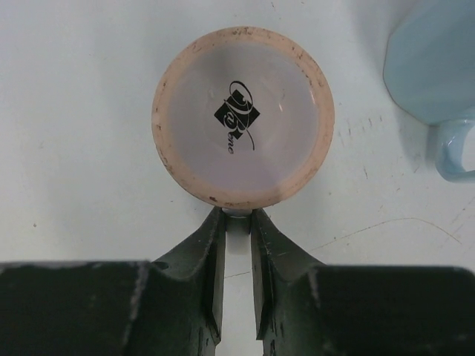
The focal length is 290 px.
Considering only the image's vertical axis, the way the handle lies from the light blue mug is down.
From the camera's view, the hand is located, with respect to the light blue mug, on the left.
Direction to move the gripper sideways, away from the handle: left.
